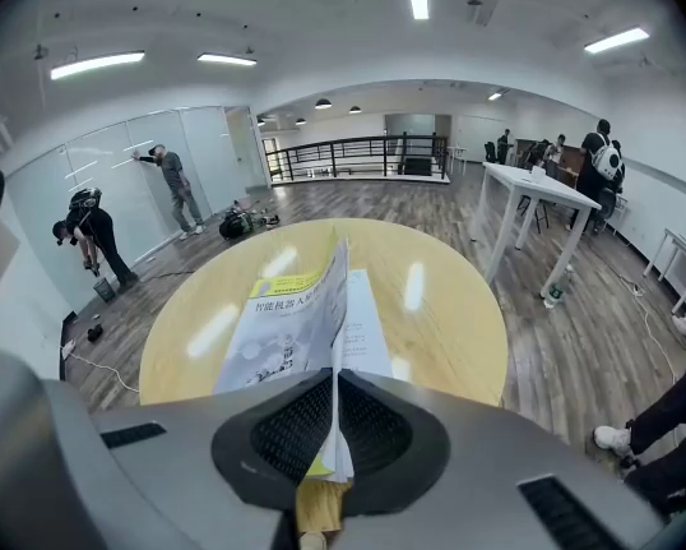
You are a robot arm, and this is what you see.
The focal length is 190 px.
For this image, determine the depth of the printed cover @ (276, 329).
A. 18.8 inches B. 8.8 inches C. 1.9 inches D. 4.1 inches
B
Which one is deeper in the image, the spot at (450, 222) or the spot at (485, 241)?
A. the spot at (485, 241) B. the spot at (450, 222)
B
which is nearer, the spot at (156, 305) or the spot at (292, 356)
A. the spot at (292, 356) B. the spot at (156, 305)
A
